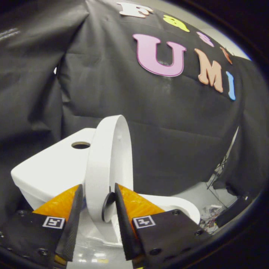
Order the tank seen at x=57, y=164 and point x=187, y=179 by distance to the camera: which is closest?
tank seen at x=57, y=164

Order point x=60, y=168 and point x=26, y=108 by distance to the camera: which is closest?
point x=60, y=168

Order point x=37, y=99 and point x=2, y=177 by distance to the camera: which is closest?
point x=2, y=177

